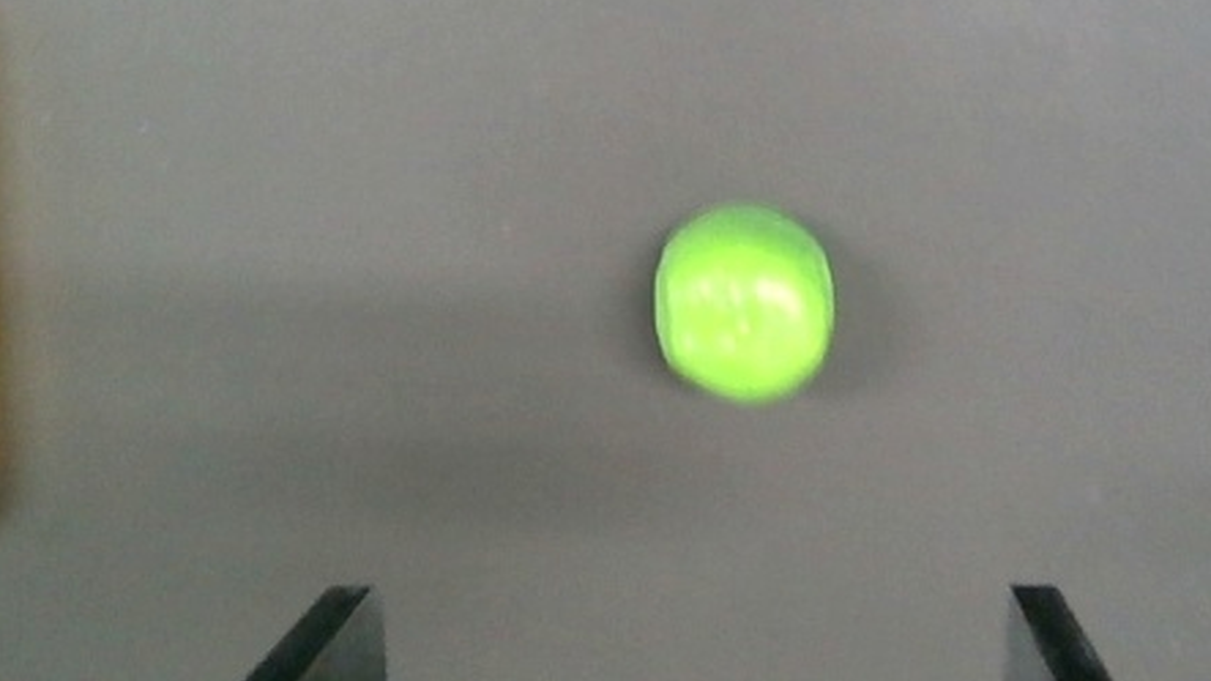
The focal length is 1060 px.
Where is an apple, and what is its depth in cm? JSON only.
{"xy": [747, 304], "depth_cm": 39.9}
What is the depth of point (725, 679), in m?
0.503
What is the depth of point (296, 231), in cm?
46.7
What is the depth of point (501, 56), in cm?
45.4
